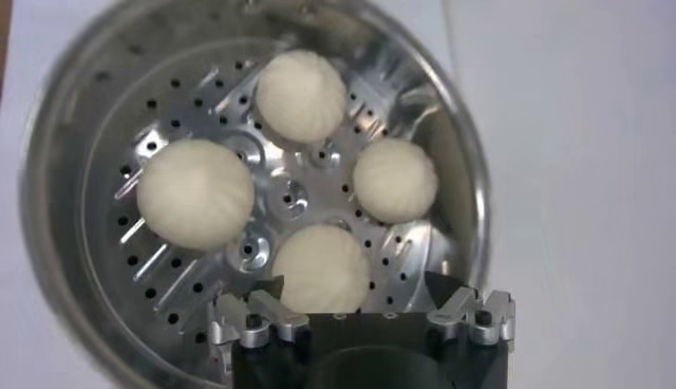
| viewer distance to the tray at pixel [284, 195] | 28.5 centimeters |
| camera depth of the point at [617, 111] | 44.2 centimeters |
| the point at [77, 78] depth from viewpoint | 19.0 centimeters |
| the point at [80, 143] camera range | 22.2 centimeters |
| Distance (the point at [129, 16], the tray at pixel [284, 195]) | 15.4 centimeters |
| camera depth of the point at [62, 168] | 20.3 centimeters |
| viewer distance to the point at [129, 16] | 20.2 centimeters |
